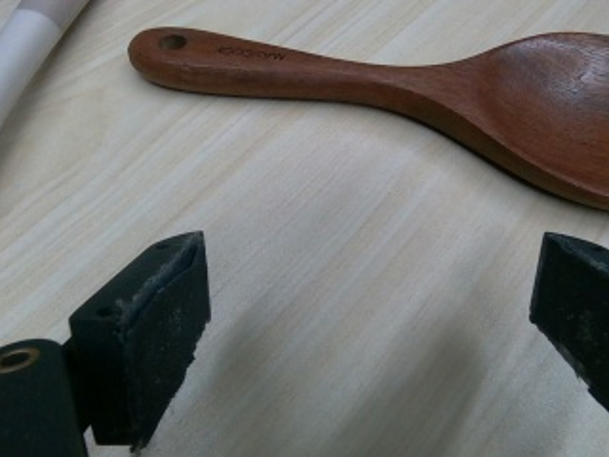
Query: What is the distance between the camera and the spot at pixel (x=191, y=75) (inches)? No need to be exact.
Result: 6 inches
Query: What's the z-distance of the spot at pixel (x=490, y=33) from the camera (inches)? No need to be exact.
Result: 7 inches
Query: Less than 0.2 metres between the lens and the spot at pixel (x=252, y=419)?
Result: yes
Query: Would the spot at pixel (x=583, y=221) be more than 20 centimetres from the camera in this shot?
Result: no
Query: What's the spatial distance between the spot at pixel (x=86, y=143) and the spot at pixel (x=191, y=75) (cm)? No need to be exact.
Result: 4 centimetres
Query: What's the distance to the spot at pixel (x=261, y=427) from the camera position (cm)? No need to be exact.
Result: 11 centimetres
